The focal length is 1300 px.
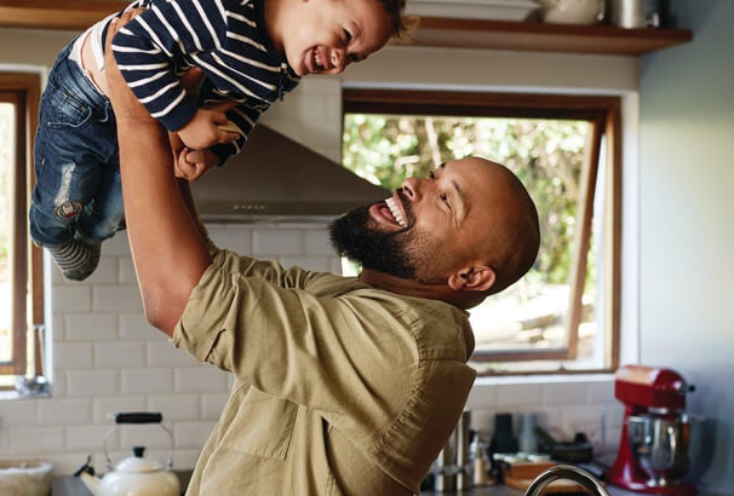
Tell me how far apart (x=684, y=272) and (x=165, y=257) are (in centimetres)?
310

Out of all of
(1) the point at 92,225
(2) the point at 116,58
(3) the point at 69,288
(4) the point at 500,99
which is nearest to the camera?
(2) the point at 116,58

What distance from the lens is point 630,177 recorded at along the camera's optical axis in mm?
4874

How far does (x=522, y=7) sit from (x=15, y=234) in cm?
180

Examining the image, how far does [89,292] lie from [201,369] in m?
0.43

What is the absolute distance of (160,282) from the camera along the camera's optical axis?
1792 millimetres

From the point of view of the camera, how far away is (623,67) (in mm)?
4839

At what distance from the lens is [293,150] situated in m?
3.88

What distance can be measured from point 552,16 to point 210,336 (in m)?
2.97

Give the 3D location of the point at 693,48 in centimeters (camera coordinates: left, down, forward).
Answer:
(-111, -68, 459)

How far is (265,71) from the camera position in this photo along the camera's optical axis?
1849 millimetres

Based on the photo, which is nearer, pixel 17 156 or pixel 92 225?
pixel 92 225

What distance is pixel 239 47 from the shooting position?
1810 mm

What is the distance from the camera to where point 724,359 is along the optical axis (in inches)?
171

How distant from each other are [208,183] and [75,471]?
1079 millimetres

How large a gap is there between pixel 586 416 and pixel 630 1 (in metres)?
1.46

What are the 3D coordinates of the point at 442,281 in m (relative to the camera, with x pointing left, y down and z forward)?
(-0.12, 0.05, 2.14)

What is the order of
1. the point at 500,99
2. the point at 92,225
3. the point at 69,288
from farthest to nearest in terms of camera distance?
1. the point at 500,99
2. the point at 69,288
3. the point at 92,225

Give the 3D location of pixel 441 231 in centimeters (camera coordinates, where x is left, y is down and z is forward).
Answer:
(-12, -3, 210)

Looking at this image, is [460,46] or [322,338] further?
[460,46]

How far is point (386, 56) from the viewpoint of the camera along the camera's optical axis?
4.53 m

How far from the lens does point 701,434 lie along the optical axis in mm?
4395

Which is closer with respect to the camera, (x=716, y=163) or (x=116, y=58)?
(x=116, y=58)
